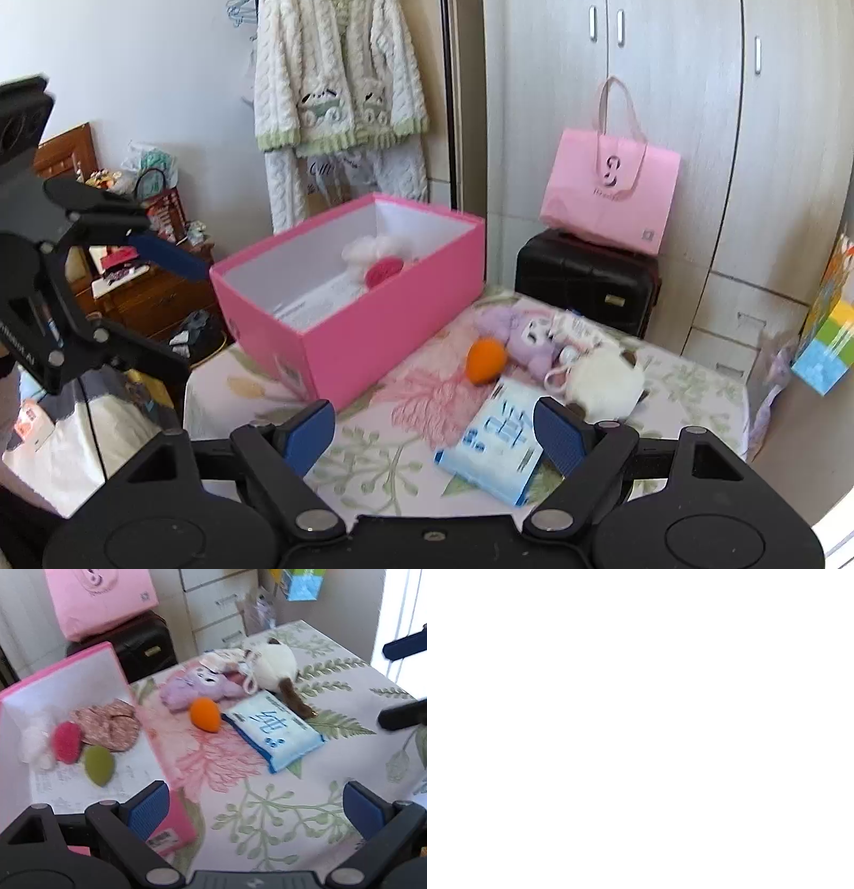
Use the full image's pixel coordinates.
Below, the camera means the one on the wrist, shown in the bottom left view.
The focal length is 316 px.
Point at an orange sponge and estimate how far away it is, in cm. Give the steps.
Pixel: (204, 713)
Endpoints: (200, 697), (209, 732)
Apparent span = sqrt((209 - 200)^2 + (732 - 697)^2) = 36 px
Real span: about 5.0 cm
Distance from the camera = focal length * real span / apparent span = 316 * 5.0 / 36 = 43.9 cm
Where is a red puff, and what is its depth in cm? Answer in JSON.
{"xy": [67, 741], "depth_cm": 38.7}
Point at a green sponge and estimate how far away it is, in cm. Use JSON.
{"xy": [99, 765], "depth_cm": 36.5}
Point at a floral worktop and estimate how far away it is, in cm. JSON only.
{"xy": [292, 810], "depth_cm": 34.2}
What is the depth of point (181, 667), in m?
0.544
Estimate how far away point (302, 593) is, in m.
0.927
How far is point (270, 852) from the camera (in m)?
0.308
